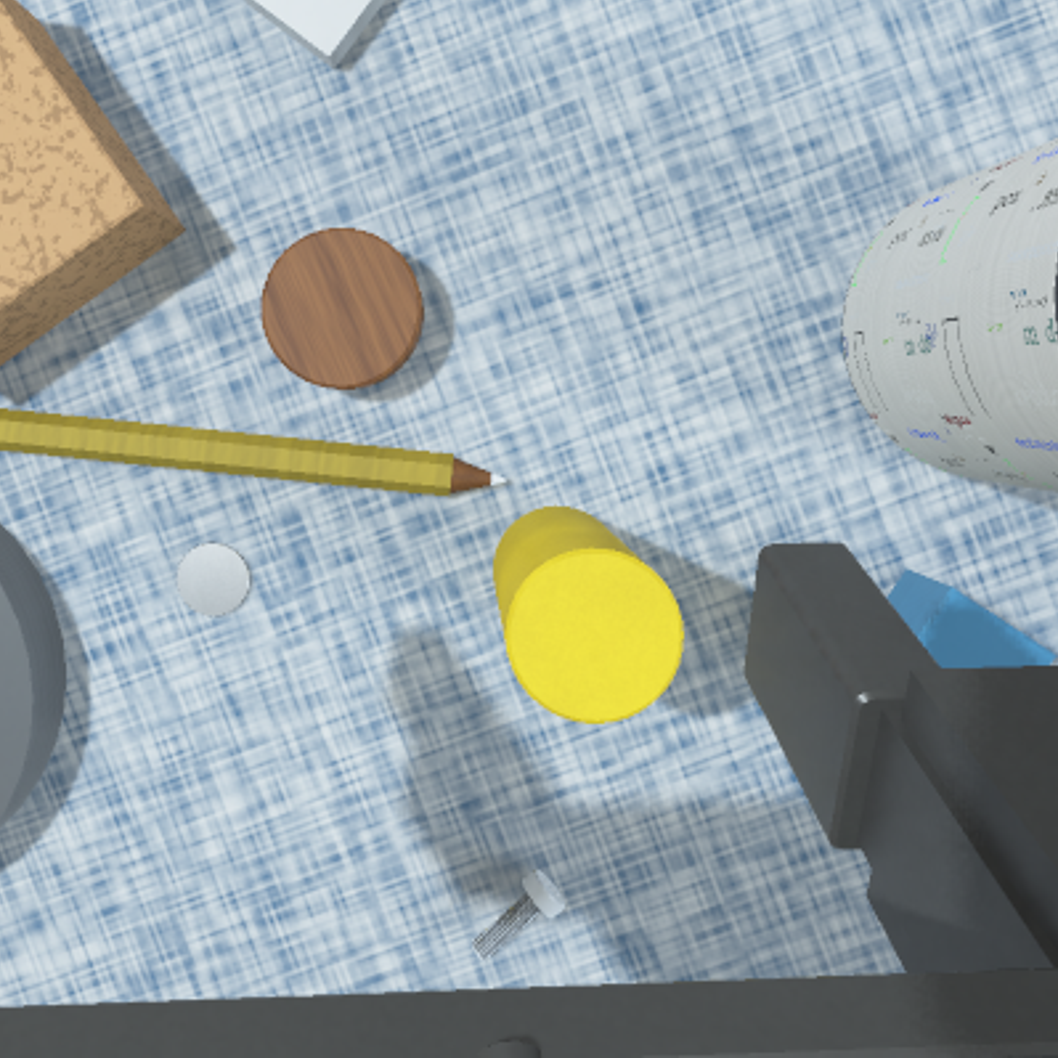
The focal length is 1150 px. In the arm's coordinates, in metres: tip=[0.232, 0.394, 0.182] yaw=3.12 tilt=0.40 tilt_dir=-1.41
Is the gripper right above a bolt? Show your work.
Bolt: at (521, 913)
Spot straight below the gripper: (384, 495)
Offset right in the image ≈ 0.031 m
Offset up in the image ≈ -0.105 m
Image right, in the arm's axes = (cos(yaw), sin(yaw)) = (cos(3.12), sin(3.12)) = (-1.000, 0.022)
Image up, in the arm's axes = (-sin(yaw), cos(yaw)) = (-0.022, -1.000)
Move = offset right × image right + offset up × image up = 0.031 × (-1.000, 0.022) + (-0.105) × (-0.022, -1.000) = (-0.029, 0.106) m
New position = tip + move = (0.232, 0.394) + (-0.029, 0.106) = (0.203, 0.500) m
Length of the move = √((-0.029)² + 0.106²) = 0.110 m
Lined up (within 0.02 m)? 0.110 ≥ 0.02, so no
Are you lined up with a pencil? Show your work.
Pencil: at (208, 449)
Spot straight below the gripper: (384, 495)
Offset right in the image ≈ -0.043 m
Offset up in the image ≈ 0.014 m
Image right, in the arm's axes = (cos(yaw), sin(yaw)) = (cos(3.12), sin(3.12)) = (-1.000, 0.022)
Image up, in the arm's axes = (-sin(yaw), cos(yaw)) = (-0.022, -1.000)
Move = offset right × image right + offset up × image up = -0.043 × (-1.000, 0.022) + 0.014 × (-0.022, -1.000) = (0.043, -0.015) m
New position = tip + move = (0.232, 0.394) + (0.043, -0.015) = (0.275, 0.379) m
Length of the move = √(0.043² + (-0.015)²) = 0.046 m
Lined up (within 0.02 m)? 0.046 ≥ 0.02, so no
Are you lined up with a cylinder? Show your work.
Cylinder: at (584, 616)
Spot straight below the gripper: (384, 495)
Offset right in the image ≈ 0.042 m
Offset up in the image ≈ -0.016 m
Image right, in the arm's axes = (cos(yaw), sin(yaw)) = (cos(3.12), sin(3.12)) = (-1.000, 0.022)
Image up, in the arm's axes = (-sin(yaw), cos(yaw)) = (-0.022, -1.000)
Move = offset right × image right + offset up × image up = 0.042 × (-1.000, 0.022) + (-0.016) × (-0.022, -1.000) = (-0.042, 0.017) m
New position = tip + move = (0.232, 0.394) + (-0.042, 0.017) = (0.190, 0.411) m
Length of the move = √((-0.042)² + 0.017²) = 0.045 m
Lined up (within 0.02 m)? 0.045 ≥ 0.02, so no
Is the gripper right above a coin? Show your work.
Coin: at (213, 579)
Spot straight below the gripper: (384, 495)
Offset right in the image ≈ -0.045 m
Offset up in the image ≈ -0.020 m
Image right, in the arm's axes = (cos(yaw), sin(yaw)) = (cos(3.12), sin(3.12)) = (-1.000, 0.022)
Image up, in the arm's axes = (-sin(yaw), cos(yaw)) = (-0.022, -1.000)
Move = offset right × image right + offset up × image up = -0.045 × (-1.000, 0.022) + (-0.020) × (-0.022, -1.000) = (0.045, 0.019) m
New position = tip + move = (0.232, 0.394) + (0.045, 0.019) = (0.277, 0.413) m
Length of the move = √(0.045² + 0.019²) = 0.049 m
Lined up (within 0.02 m)? 0.049 ≥ 0.02, so no
